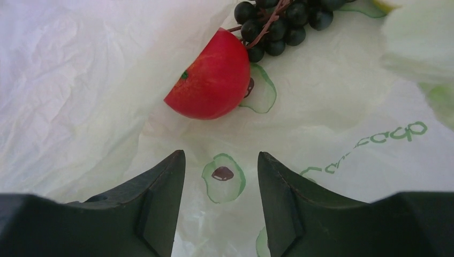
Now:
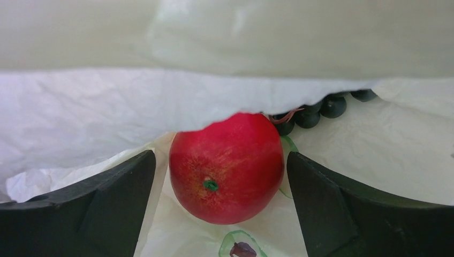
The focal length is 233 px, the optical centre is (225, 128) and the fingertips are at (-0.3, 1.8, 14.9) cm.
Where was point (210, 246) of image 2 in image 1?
[194, 170]
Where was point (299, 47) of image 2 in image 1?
out of view
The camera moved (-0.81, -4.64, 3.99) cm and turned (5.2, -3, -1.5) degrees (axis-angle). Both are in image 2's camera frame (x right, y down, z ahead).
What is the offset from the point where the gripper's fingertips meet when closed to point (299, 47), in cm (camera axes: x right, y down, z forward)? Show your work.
In image 1: out of view, so can't triangulate
Estimated depth ≈ 16.0 cm
Right of the camera = (x - centre x) * depth / focal length = (299 - 225) * 16.0 / 233 = 5.1 cm
Down from the camera = (y - centre y) * depth / focal length = (47 - 128) * 16.0 / 233 = -5.6 cm
Offset = (right, down, depth) - fingertips = (5.1, -5.6, 16.0) - (-0.3, 1.8, 14.9) = (5.4, -7.4, 1.1) cm
Between the fingers? no
